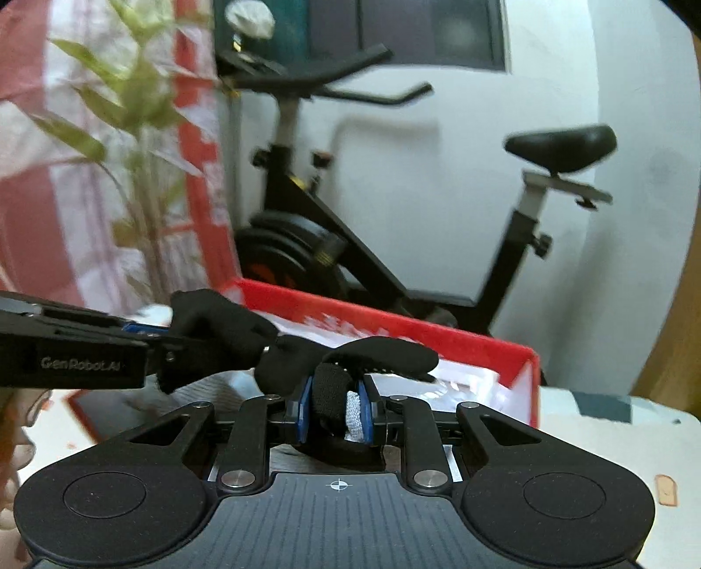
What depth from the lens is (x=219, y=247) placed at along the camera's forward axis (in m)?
0.713

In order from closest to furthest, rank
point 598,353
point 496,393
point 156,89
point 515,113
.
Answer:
point 496,393 < point 156,89 < point 598,353 < point 515,113

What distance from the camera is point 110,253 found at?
468 mm

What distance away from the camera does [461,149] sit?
2.611 feet

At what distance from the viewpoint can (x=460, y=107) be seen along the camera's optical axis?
2.428ft

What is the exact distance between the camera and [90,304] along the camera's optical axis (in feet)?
1.465

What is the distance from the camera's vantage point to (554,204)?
0.748 meters

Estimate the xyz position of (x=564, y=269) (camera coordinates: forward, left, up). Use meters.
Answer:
(0.809, -0.684, 0.107)

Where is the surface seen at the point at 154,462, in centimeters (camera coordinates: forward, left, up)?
(6.0, 4.2, -3.6)

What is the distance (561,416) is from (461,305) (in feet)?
1.443

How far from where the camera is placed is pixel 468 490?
0.054 meters

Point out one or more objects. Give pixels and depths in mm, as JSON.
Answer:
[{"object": "black exercise bike", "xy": [341, 232], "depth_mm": 770}]

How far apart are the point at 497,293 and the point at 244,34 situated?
4.006ft

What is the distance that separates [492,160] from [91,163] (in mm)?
934

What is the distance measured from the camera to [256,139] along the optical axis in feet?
3.348

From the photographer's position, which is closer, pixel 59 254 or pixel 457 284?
pixel 59 254

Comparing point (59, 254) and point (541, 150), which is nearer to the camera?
point (59, 254)

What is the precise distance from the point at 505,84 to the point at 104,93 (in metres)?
0.929
